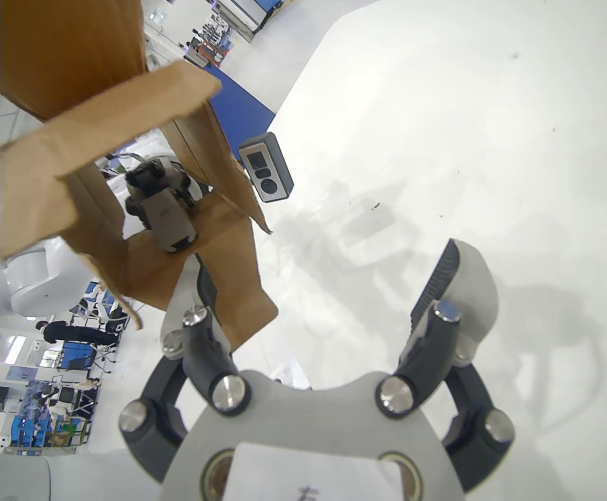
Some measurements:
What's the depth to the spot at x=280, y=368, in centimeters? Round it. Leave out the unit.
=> 29
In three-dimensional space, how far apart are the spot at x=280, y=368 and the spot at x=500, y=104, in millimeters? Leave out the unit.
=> 384
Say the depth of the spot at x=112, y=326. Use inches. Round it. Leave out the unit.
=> 154
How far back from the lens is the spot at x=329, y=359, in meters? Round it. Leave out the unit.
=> 0.25
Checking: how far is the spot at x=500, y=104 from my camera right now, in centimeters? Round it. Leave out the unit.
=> 22
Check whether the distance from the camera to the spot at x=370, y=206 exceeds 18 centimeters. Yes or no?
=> Yes.
